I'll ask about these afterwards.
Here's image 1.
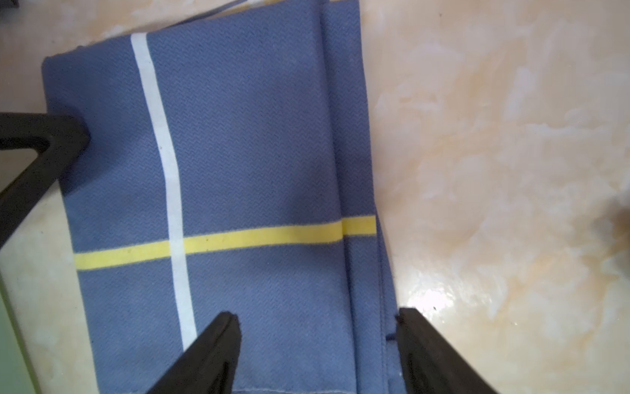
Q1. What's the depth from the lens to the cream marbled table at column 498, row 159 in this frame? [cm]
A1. It's about 12.6 centimetres away.

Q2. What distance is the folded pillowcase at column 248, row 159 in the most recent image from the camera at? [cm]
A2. Estimated at 12.9 centimetres.

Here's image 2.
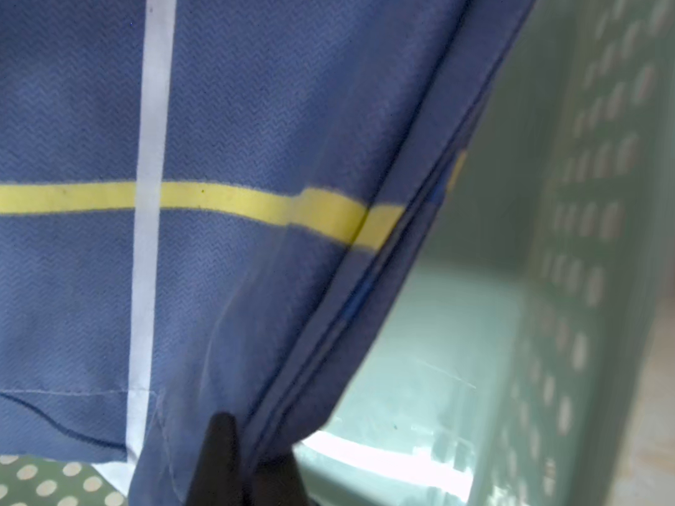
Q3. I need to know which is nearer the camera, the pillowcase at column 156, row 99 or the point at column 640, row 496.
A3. Closer: the pillowcase at column 156, row 99

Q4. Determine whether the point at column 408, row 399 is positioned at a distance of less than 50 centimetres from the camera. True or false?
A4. True.

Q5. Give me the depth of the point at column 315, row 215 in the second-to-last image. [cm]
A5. Somewhere near 12.7 centimetres.

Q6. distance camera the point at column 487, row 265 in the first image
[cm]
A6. 13.0 centimetres.

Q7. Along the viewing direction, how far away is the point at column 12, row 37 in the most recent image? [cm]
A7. Looks like 7.8 centimetres.

